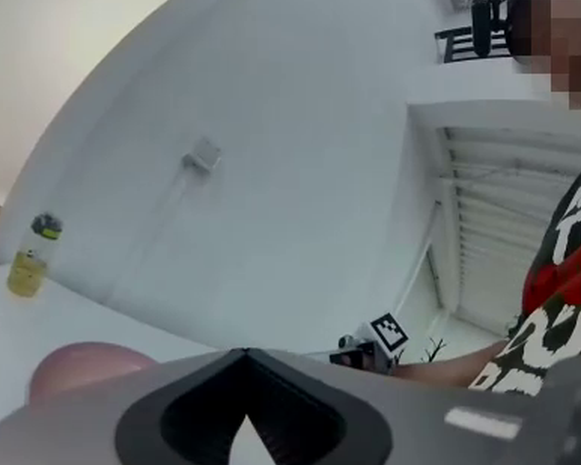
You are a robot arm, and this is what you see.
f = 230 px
1. Any idea how far the spot at pixel (339,133) is from the spot at pixel (318,321)? Give it in centimeters. Tell me briefly.
Best guess: 90.4 centimetres.
2. Estimate the distance from the camera to the spot at pixel (318,321). Give it in centimeters. Answer in a sentence.
It's about 114.0 centimetres away.
3. How far off is the spot at pixel (119,130) from the spot at pixel (178,104)? Give it in centimeters. Answer in a sentence.
They're about 16.9 centimetres apart.
4. Say which is more distant from the camera: the spot at pixel (119,130) or the spot at pixel (256,167). Answer in a sentence.
The spot at pixel (256,167), it's more distant.
5. Of the two, the spot at pixel (226,47) and the spot at pixel (339,133), which is closest to the camera? Answer in a sentence.
I'd say the spot at pixel (226,47).
